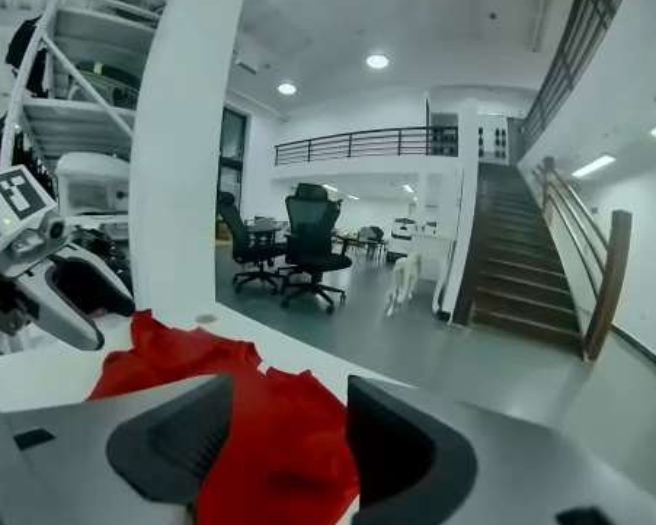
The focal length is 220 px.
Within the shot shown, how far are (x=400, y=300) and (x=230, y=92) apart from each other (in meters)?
6.564

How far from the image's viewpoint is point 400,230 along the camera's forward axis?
500.7 cm

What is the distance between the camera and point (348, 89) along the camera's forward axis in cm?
512.2

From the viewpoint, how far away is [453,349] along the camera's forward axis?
1.498 m

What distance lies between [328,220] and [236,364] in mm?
2043

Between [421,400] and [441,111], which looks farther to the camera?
[441,111]

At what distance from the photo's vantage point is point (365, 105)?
17.406 ft

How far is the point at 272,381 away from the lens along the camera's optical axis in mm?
323

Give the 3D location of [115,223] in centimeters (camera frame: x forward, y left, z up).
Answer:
(57.3, 76.4, 15.5)

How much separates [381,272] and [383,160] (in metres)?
3.284

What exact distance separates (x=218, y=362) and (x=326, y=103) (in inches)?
285.63

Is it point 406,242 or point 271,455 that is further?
point 406,242

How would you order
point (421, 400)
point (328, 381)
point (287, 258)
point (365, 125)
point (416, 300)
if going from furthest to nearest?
point (365, 125), point (416, 300), point (287, 258), point (328, 381), point (421, 400)

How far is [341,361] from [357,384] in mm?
361

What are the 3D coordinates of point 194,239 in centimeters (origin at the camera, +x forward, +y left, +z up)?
(65.1, 44.7, 8.2)

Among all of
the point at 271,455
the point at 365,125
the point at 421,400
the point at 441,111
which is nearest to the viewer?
the point at 421,400

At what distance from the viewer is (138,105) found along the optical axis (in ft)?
1.636

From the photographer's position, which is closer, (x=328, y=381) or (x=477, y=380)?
(x=328, y=381)

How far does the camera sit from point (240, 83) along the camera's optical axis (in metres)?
4.820

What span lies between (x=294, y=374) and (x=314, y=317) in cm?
147.6

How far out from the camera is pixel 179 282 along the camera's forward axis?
2.051 feet

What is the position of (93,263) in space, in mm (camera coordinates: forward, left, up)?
(159, 253, 1)

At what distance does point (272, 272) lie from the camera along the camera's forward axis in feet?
7.828
